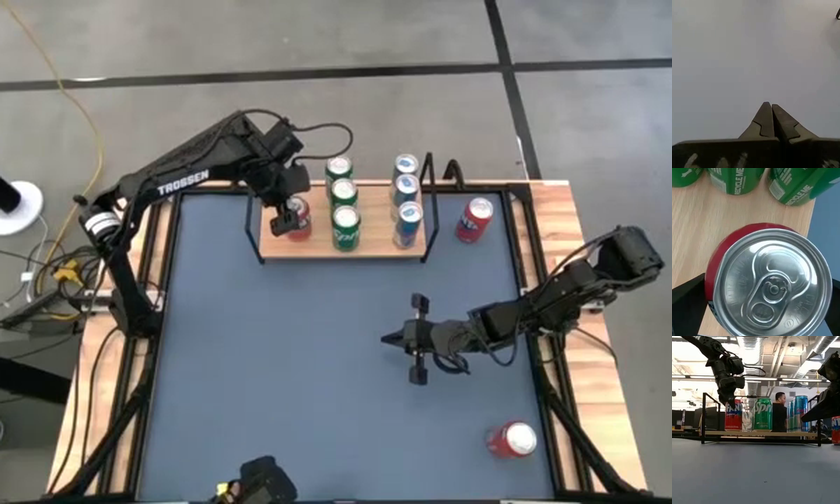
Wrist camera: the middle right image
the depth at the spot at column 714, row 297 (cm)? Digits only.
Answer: 7.2
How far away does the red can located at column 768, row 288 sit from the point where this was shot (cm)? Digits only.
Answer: 7.5
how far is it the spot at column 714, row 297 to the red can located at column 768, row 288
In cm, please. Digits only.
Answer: 2.6
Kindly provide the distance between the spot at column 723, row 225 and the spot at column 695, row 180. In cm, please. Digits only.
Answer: 5.6
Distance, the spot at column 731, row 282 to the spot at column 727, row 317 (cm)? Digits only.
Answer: 1.6
